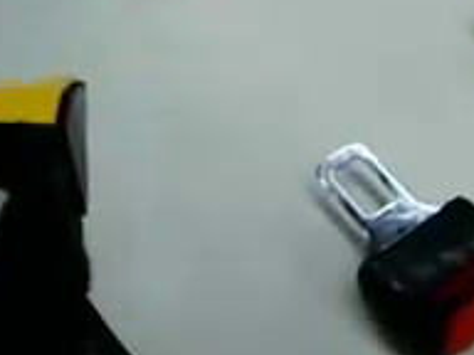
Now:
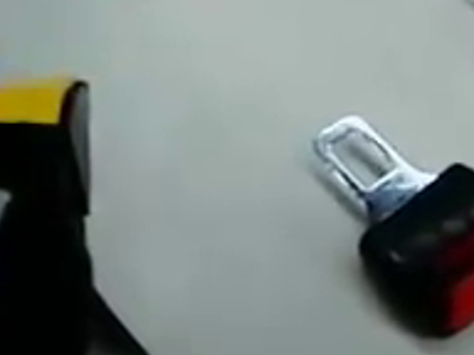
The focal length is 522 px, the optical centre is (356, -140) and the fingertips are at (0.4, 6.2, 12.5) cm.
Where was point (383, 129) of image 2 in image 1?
[387, 158]
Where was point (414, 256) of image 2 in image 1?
[413, 285]
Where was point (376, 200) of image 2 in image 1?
[377, 229]
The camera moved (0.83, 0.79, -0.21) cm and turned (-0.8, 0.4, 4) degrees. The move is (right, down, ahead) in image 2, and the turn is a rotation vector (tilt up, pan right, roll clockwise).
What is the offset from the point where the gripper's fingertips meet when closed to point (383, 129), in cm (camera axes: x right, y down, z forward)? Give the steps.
Match in image 1: (387, 158)
Lens distortion: too large to triangulate
Estimated depth ~ 18.5 cm
Right of the camera ~ 1.1 cm
Down from the camera ~ 10.6 cm
From the fingertips = (right, down, depth) - fingertips = (1.1, 10.6, 18.5) - (0.4, 6.2, 12.5) = (0.7, 4.4, 6.0) cm
Between the fingers? no
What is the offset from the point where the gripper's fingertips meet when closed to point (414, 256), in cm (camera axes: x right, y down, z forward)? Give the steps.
Match in image 1: (413, 285)
Lens distortion: too large to triangulate
Estimated depth ~ 12.0 cm
Right of the camera ~ 1.7 cm
Down from the camera ~ 11.7 cm
From the fingertips = (right, down, depth) - fingertips = (1.7, 11.7, 12.0) - (0.4, 6.2, 12.5) = (1.3, 5.5, -0.5) cm
Between the fingers? no
